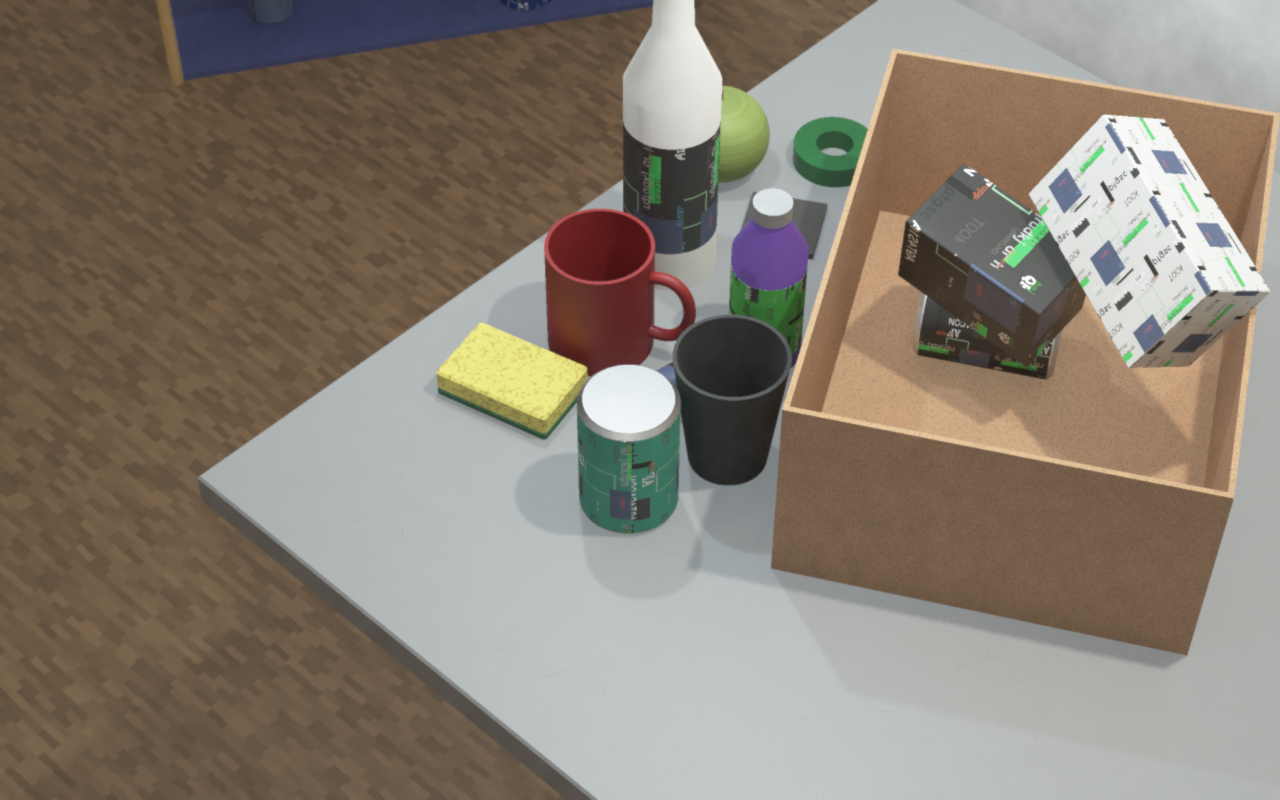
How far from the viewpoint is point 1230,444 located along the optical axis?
1.546 metres

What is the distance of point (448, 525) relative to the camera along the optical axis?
1.689 meters

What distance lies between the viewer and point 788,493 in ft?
5.240

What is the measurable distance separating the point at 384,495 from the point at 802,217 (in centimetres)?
44.3

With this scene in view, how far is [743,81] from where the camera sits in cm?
326.3

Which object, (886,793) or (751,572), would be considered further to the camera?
(751,572)

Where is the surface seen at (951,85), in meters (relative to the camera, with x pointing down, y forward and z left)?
(-0.248, 1.806, -0.246)

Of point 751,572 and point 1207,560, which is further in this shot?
point 751,572

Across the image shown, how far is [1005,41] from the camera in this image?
2.080m

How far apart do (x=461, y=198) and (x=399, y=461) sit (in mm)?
1399

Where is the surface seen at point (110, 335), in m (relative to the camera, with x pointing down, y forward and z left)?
(-0.082, 2.914, 0.674)

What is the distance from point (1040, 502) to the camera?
1536mm

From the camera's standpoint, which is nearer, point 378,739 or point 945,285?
point 945,285

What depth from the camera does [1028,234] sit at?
1680 millimetres

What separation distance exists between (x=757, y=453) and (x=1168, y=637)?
323 mm

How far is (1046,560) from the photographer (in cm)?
157.7

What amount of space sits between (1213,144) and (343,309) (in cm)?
143.2
